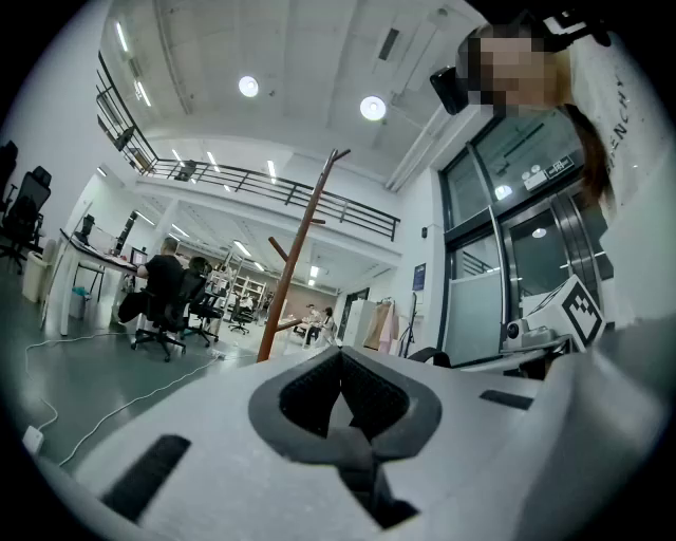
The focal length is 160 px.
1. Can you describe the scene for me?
This is a wide fisheye view of a bright, high-ceilinged workspace with desks, office chairs and an upper level with a railing. A gripper is in the foreground with a brown pegged pole standing behind it. A person in black sits at a desk on the left, and someone with a blurred face is close to the camera at the upper right.
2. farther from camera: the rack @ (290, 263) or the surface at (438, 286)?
the surface at (438, 286)
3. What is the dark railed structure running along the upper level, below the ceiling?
It is a metal railing along a balcony or mezzanine.
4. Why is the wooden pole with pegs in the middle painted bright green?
It isn't green; the pole with pegs is brown.
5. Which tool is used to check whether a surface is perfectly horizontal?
A spirit level
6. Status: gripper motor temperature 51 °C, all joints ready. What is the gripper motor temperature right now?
51 °C
